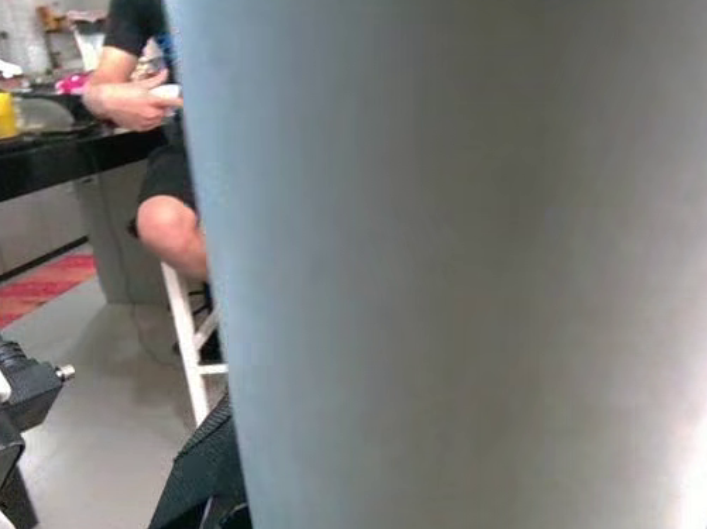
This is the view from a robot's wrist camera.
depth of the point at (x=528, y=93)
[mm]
Its depth is about 37 millimeters.
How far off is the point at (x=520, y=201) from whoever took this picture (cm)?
I'd say 3.9 centimeters.
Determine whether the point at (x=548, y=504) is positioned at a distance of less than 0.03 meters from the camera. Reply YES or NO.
NO
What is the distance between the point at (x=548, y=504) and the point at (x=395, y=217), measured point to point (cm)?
About 3.1 centimeters, straight-line.
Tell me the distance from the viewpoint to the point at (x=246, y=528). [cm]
Maybe 6.4 centimeters.
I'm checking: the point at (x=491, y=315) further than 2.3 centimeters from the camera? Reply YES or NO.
YES
